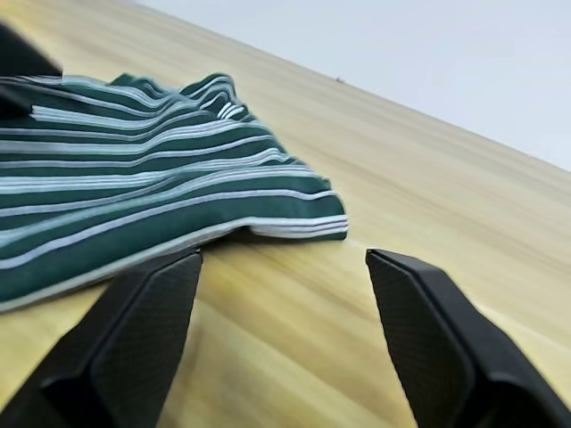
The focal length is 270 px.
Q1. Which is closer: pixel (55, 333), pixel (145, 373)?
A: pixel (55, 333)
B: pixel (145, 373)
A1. B

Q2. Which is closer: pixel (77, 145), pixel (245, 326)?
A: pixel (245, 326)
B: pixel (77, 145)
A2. A

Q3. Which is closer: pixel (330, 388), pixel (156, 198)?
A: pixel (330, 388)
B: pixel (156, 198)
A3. A

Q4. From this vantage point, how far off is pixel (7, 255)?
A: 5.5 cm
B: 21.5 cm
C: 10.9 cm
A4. C

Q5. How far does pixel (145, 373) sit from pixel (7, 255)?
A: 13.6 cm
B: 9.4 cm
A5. B

